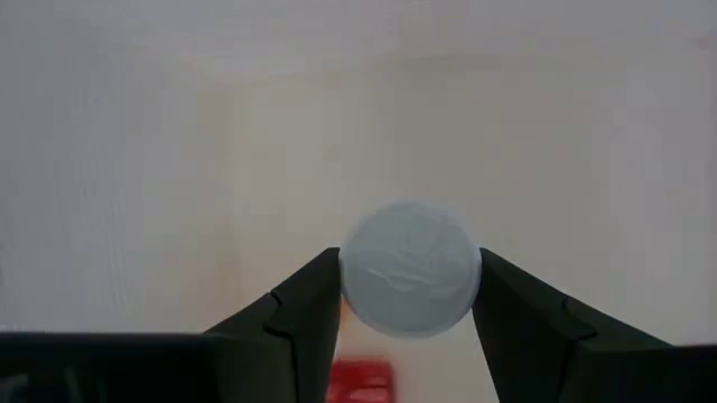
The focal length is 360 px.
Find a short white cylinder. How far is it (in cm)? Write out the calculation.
Location: (409, 266)
Edges: (342, 269), (481, 269)
Apparent size = 481 − 342 = 139 px
Real size ≈ 3.6 cm
Distance = focal length × real size / apparent size = 360 × 3.6 / 139 = 9.3 cm
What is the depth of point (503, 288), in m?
0.081
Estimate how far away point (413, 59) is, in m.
0.259
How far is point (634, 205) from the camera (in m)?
0.245
